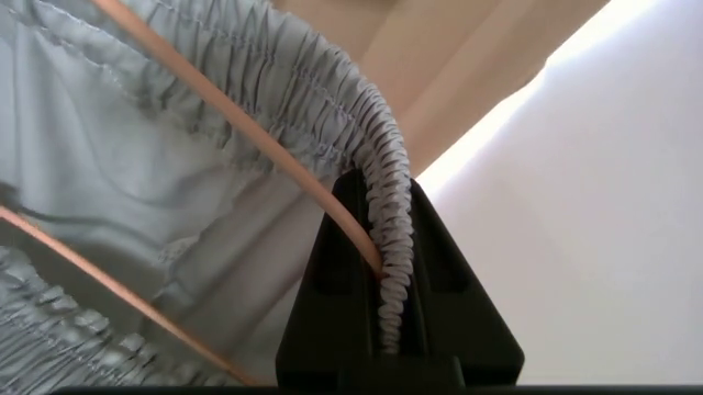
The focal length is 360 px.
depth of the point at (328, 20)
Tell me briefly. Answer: Roughly 690 mm from the viewpoint.
